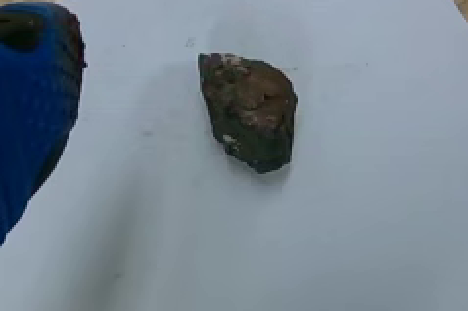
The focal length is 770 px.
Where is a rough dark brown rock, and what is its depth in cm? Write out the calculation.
Location: (249, 96)
Endpoints: (247, 59), (247, 165)
Span in pixels = 165 - 59 = 106 px
Real span: about 2.3 cm
Distance from the camera = focal length * real span / span in pixels = 770 * 2.3 / 106 = 16.7 cm
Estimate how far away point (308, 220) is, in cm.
17.9
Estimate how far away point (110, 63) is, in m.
0.176
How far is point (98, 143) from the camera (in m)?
0.174
